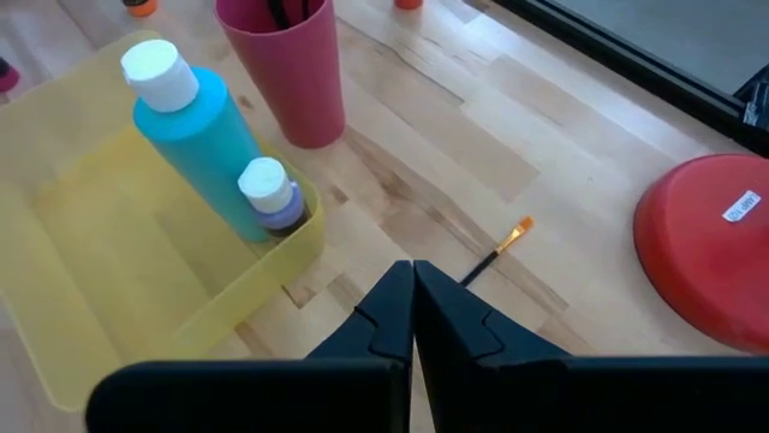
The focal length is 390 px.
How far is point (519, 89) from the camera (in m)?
0.365
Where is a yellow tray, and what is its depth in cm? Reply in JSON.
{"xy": [135, 282], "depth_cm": 30.4}
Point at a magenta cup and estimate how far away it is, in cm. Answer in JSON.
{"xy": [290, 55], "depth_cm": 25.0}
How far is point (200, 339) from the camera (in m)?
0.251
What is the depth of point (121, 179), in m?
0.348
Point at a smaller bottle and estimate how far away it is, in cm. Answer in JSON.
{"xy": [270, 190], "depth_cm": 21.7}
